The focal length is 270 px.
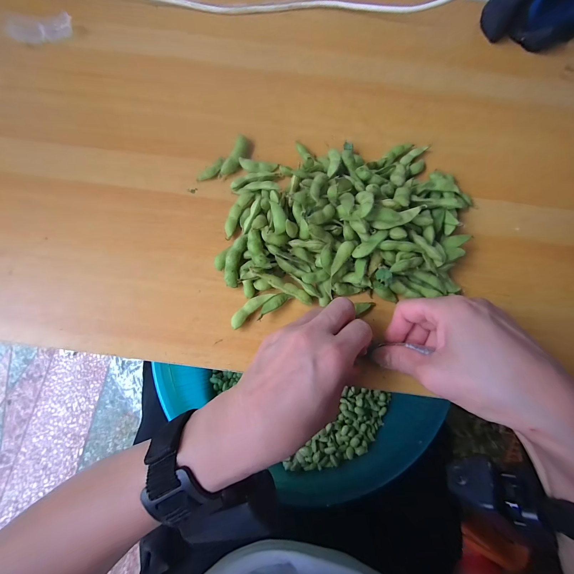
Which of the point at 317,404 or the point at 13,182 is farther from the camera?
the point at 13,182

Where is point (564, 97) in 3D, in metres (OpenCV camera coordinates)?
(0.367, -0.251, 0.358)

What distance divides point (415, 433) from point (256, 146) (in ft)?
1.35

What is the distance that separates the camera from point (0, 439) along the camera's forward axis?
88.4 cm

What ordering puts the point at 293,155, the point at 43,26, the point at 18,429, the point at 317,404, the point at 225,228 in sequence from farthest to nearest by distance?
the point at 18,429 > the point at 43,26 > the point at 293,155 > the point at 225,228 > the point at 317,404

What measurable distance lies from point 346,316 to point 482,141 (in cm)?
31.1

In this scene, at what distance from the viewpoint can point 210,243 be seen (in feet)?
0.92

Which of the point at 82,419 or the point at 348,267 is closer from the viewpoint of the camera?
the point at 348,267

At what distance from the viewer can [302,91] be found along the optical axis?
0.35 m

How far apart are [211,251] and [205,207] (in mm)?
52

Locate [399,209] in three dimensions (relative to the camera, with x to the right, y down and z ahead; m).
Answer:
(0.106, -0.073, 0.255)

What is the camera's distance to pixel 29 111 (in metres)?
0.32

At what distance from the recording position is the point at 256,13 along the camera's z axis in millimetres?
395

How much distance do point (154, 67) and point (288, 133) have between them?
8.10 inches

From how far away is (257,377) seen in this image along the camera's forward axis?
0.18m

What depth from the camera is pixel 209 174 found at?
0.30 meters

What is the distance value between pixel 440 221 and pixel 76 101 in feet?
1.47

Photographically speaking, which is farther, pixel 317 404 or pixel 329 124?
pixel 329 124

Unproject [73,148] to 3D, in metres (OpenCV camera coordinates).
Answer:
(-0.238, -0.155, 0.304)

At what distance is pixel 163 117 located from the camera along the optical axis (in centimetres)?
32.6

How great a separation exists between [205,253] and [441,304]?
216 mm

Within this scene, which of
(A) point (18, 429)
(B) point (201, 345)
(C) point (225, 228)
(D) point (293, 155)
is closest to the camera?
(B) point (201, 345)

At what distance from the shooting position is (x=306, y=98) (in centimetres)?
34.4
